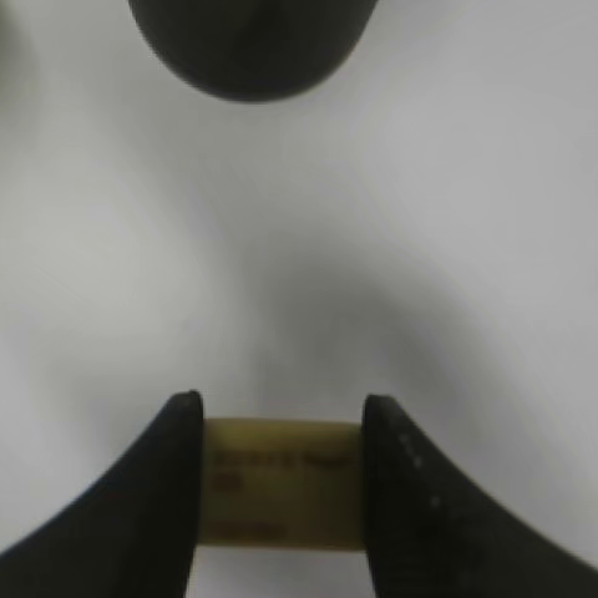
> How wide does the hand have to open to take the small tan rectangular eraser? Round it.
3 centimetres
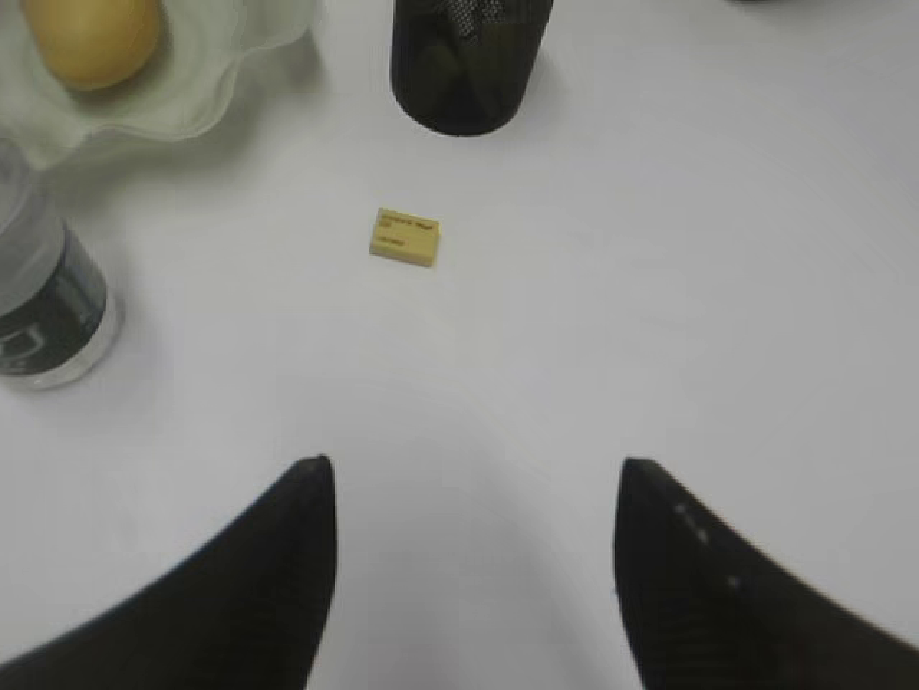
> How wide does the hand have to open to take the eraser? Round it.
3 centimetres
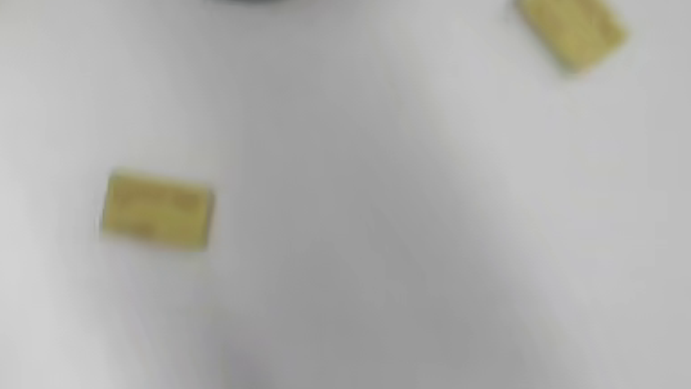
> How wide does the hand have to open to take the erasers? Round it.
2 centimetres
